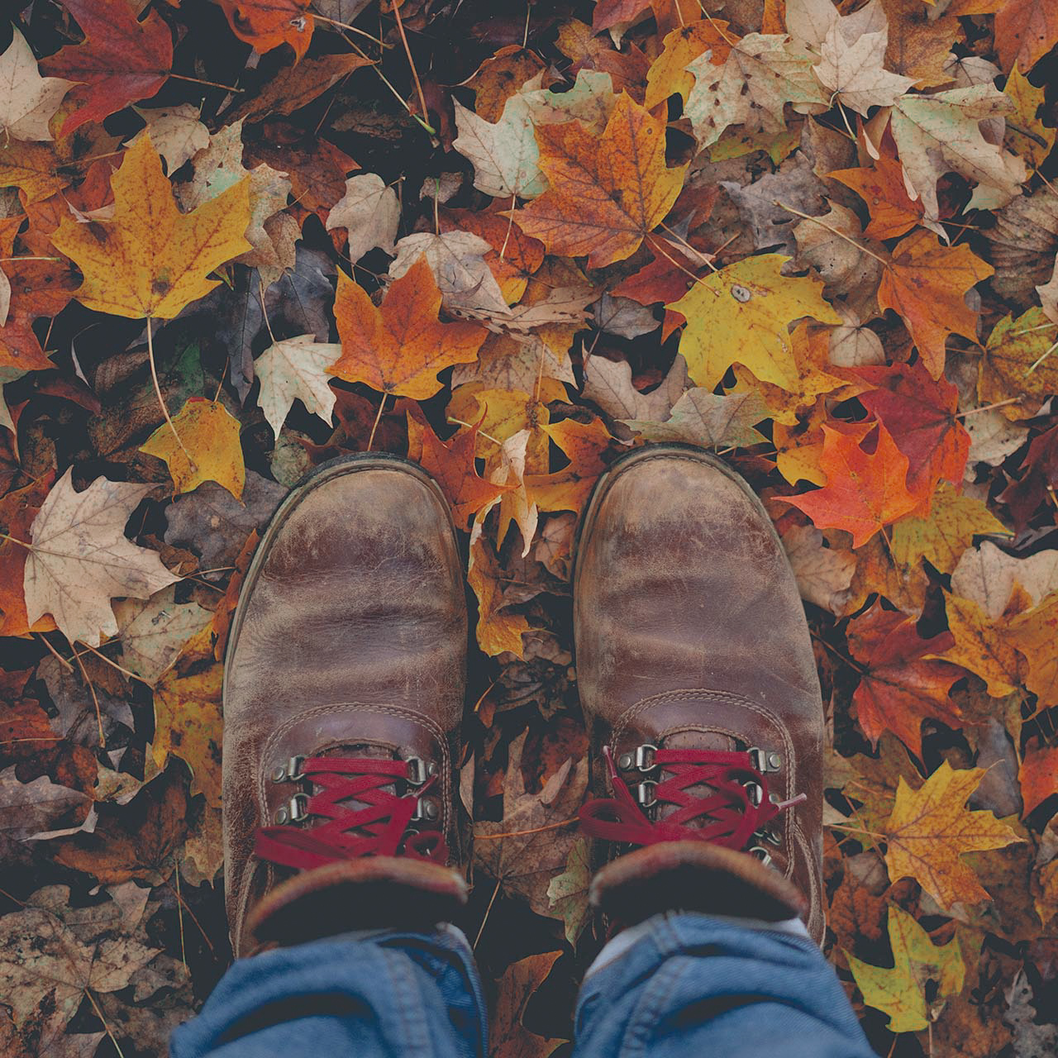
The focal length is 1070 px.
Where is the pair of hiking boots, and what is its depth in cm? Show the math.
Pixel: (405, 687)
Edge pixels: (227, 721), (816, 687)
Apparent span = sqrt((816 - 227)**2 + (721 - 687)**2) = 590 px
Actual span ~ 27.9 cm
Distance = focal length * actual span / apparent span = 1070 * 27.9 / 590 = 50.6 cm
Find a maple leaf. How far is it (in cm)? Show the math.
Pixel: (154, 244)
Edge pixels: (82, 271), (249, 201)
Apparent span = sqrt((249 - 82)**2 + (271 - 201)**2) = 181 px
Actual span ~ 7.8 cm
Distance = focal length * actual span / apparent span = 1070 * 7.8 / 181 = 46.1 cm
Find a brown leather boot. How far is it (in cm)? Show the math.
Pixel: (346, 713)
Edge pixels: (329, 933), (367, 455)
Apparent span = sqrt((367 - 329)**2 + (933 - 455)**2) = 480 px
Actual span ~ 22.7 cm
Distance = focal length * actual span / apparent span = 1070 * 22.7 / 480 = 50.6 cm
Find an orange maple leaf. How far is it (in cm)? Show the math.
Pixel: (601, 186)
Edge pixels: (548, 250), (658, 119)
Apparent span = sqrt((658 - 548)**2 + (250 - 119)**2) = 171 px
Actual span ~ 7.5 cm
Distance = focal length * actual span / apparent span = 1070 * 7.5 / 171 = 46.9 cm
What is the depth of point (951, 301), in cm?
49.2
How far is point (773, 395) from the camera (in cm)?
50.1
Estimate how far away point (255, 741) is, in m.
0.506
